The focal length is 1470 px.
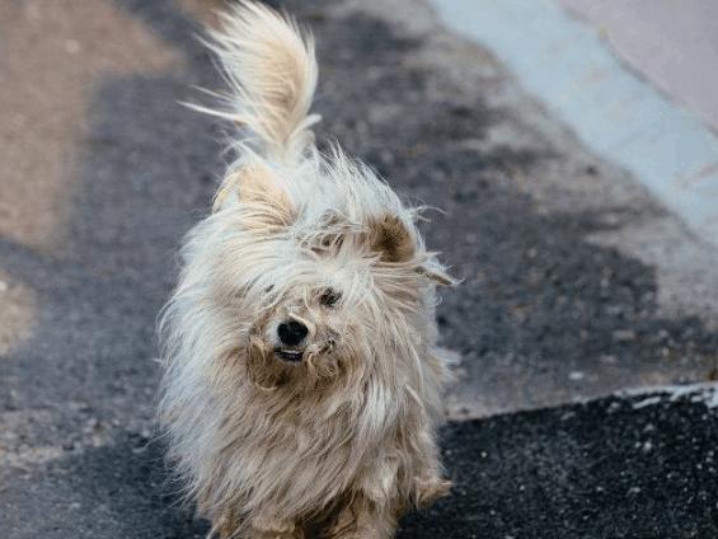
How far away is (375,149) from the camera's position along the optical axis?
780cm

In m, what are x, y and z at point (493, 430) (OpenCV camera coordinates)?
(0.48, 0.57, 5.23)

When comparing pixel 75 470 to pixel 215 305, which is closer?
pixel 215 305

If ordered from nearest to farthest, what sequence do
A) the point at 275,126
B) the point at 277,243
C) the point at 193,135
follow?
1. the point at 277,243
2. the point at 275,126
3. the point at 193,135

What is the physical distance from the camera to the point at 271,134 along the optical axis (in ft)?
16.1

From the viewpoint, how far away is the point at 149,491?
16.0 feet

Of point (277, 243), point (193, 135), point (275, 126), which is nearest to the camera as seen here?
point (277, 243)

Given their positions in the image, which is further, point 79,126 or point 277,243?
point 79,126

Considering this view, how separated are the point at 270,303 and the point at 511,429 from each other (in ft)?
5.04

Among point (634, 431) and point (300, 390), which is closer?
point (300, 390)

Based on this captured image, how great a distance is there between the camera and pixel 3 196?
7348 millimetres

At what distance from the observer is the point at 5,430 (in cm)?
527

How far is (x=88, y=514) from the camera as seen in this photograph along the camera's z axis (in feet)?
15.4

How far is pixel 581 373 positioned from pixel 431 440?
4.80ft

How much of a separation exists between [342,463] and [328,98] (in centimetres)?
453

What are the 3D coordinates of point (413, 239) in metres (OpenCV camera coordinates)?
(0.15, -0.08, 4.13)

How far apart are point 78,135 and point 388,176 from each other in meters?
1.84

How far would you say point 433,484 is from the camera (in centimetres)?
432

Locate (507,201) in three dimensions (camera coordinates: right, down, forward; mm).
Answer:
(721, -330, 7151)

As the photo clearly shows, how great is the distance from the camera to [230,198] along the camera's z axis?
4.31m

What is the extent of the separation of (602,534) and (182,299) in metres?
1.45

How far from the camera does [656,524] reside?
446 centimetres

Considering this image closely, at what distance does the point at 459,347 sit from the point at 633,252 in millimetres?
1042
